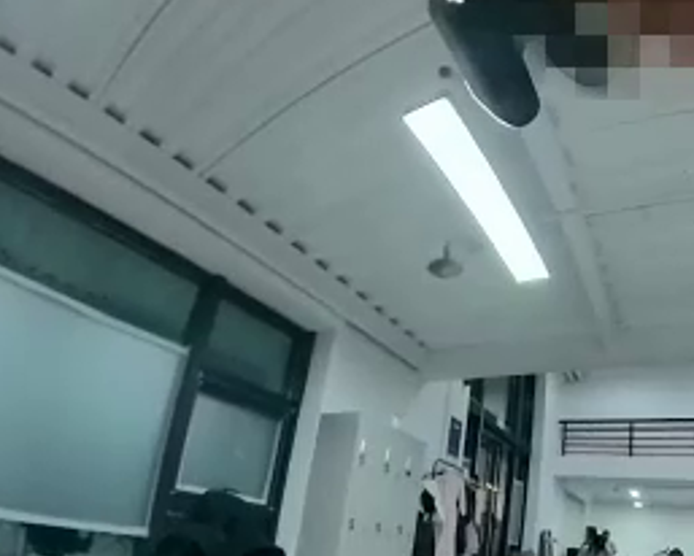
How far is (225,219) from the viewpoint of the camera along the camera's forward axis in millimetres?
2518

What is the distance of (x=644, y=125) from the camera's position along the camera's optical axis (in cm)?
151.9

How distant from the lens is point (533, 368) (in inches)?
118.49

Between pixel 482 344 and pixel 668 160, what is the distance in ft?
7.086

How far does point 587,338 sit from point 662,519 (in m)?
2.021

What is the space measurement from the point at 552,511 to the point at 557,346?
1740 millimetres

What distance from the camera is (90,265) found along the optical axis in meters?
2.312

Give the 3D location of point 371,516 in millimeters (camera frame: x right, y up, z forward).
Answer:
(120, -1482, 2285)

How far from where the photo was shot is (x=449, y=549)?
2.859 meters

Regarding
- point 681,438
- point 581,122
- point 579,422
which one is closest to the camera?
point 581,122

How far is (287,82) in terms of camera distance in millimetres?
1852

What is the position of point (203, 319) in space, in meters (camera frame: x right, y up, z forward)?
(-0.906, -0.230, 2.644)

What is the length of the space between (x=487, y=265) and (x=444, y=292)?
0.446m

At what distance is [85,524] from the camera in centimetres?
179.9

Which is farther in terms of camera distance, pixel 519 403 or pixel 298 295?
pixel 519 403

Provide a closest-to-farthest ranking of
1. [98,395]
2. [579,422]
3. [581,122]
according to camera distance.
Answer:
[581,122]
[98,395]
[579,422]

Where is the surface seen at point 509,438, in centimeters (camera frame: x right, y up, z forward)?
(155.9, -147.4, 353.5)

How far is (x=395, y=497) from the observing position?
2.474 meters

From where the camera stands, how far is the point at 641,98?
1439 mm

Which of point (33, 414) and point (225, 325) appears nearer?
point (33, 414)

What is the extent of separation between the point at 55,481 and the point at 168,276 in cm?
135.8

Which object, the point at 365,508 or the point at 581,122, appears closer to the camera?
the point at 581,122

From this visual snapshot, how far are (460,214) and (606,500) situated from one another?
3.183m
